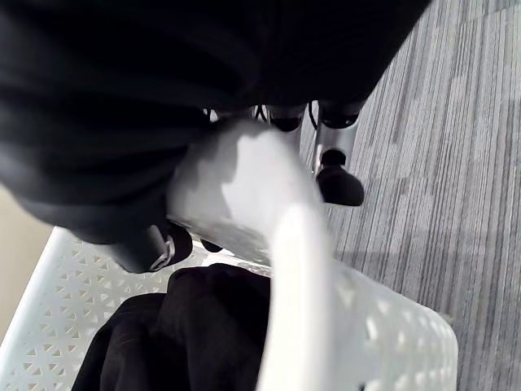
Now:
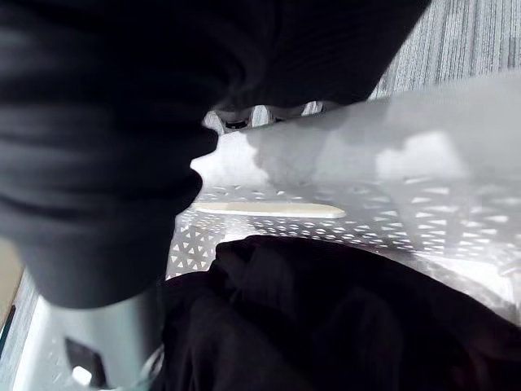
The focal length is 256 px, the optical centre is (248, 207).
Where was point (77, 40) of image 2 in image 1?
on the gripper
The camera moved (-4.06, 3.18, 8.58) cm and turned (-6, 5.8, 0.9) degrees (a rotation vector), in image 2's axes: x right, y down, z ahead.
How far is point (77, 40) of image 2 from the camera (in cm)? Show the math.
In image 1: it moves with the camera, so can't triangulate
Depth by eye ≈ 3.9 cm
